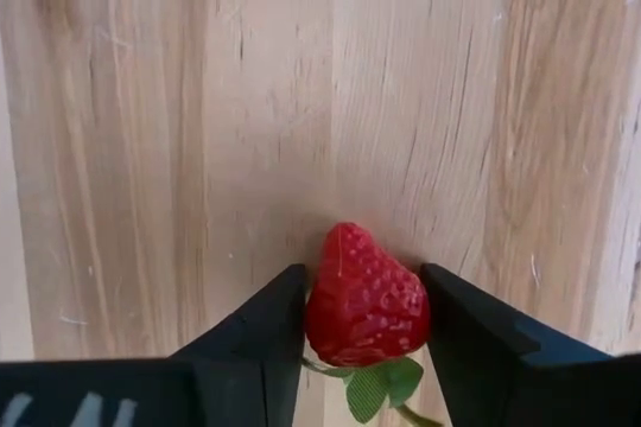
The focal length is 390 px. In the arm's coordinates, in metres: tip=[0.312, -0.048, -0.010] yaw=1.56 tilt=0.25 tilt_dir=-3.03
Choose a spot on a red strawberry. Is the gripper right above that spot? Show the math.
Red strawberry: at (367, 310)
Spot straight below the gripper: (367, 280)
Error right in the image: about -0.002 m
Error up in the image: about 0.001 m
Image right, in the arm's axes = (cos(yaw), sin(yaw)) = (cos(1.56), sin(1.56)) = (0.011, 1.000)
Image up, in the arm's axes = (-sin(yaw), cos(yaw)) = (-1.000, 0.011)
Move = error right * image right + error up * image up = -0.002 * (0.011, 1.000) + 0.001 * (-1.000, 0.011) = (-0.001, -0.002) m
Target = tip + move = (0.312, -0.048) + (-0.001, -0.002) = (0.311, -0.050) m
Length of the move = sqrt((-0.001)^2 + (-0.002)^2) = 0.002 m
Lined up (within 0.02 m)? 0.002 < 0.02, so yes
